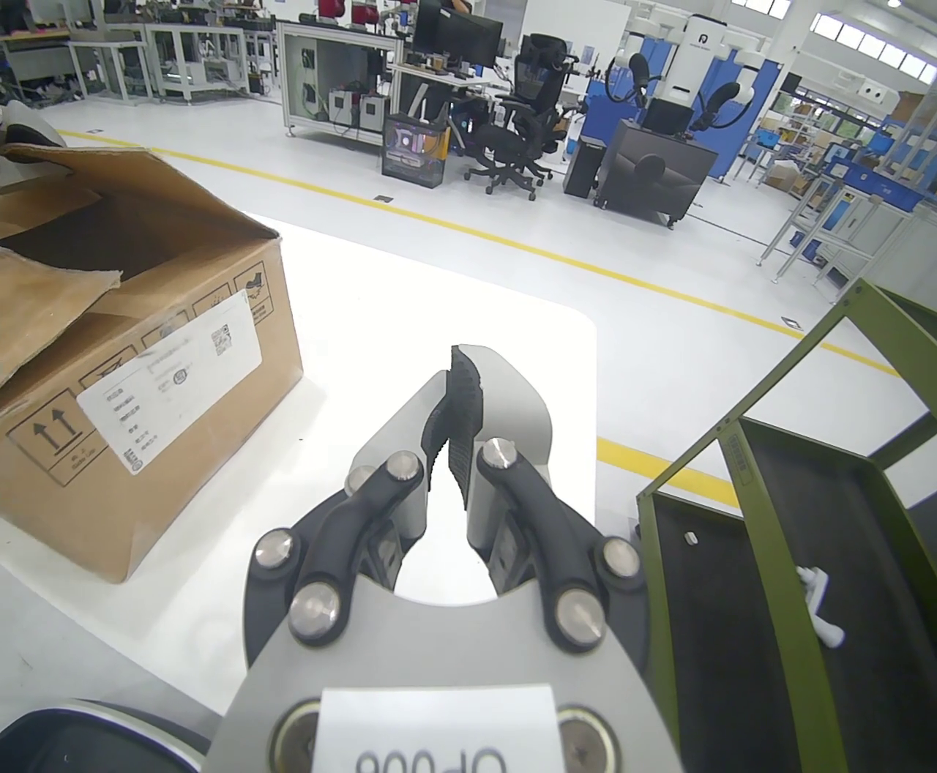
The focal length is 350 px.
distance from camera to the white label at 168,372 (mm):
231
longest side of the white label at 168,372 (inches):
5.1
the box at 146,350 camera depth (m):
0.212
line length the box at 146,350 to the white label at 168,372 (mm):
24
